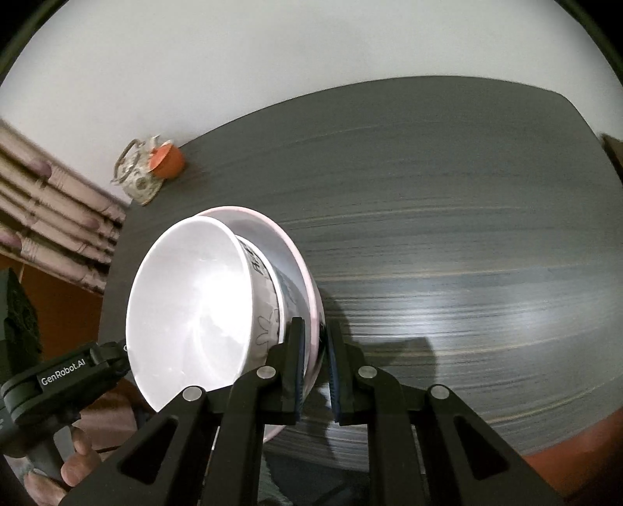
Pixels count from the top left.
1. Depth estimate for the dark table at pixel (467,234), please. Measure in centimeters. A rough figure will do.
20 centimeters
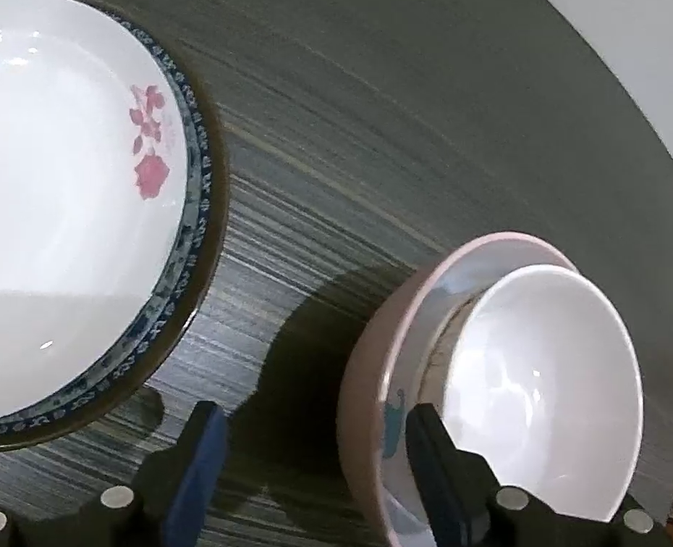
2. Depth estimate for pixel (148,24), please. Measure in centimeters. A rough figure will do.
19 centimeters
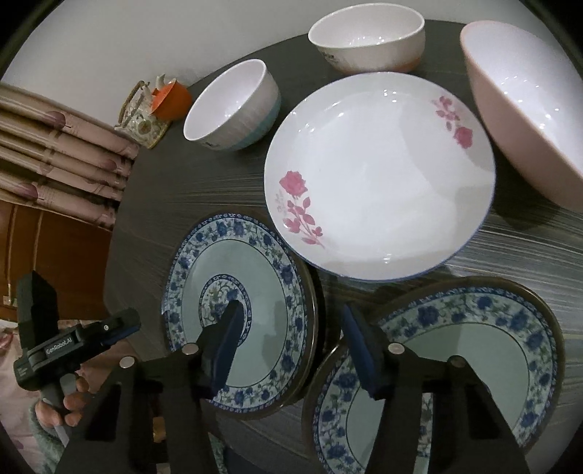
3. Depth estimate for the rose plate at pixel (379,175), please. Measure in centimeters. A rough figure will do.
15 centimeters
